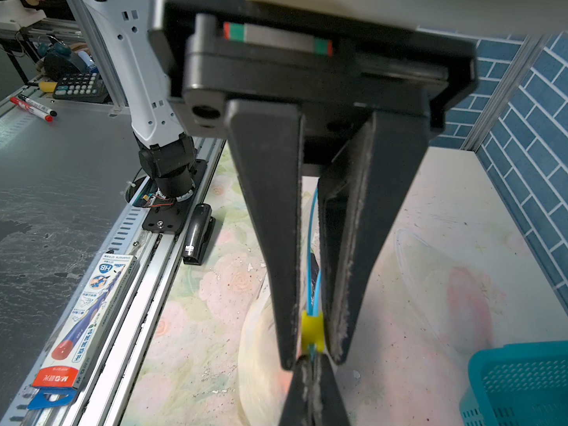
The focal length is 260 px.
How far apart, point to point, are point [351, 288] and point [101, 64]? I need it in inches.

33.5

Which of point [508, 179] and point [461, 333] is at the greater distance from the camera?

point [508, 179]

What's the z-distance of point [351, 288] from the camera? I need it in inches.

3.7

the depth at point [320, 399]? I need it in inches.

2.8

is point [468, 55] further away than 6 inches from cam
Write 1 for yes and 0 for no.

0

Depth check: which is nearer the camera, point [101, 64] or point [364, 151]?

point [364, 151]

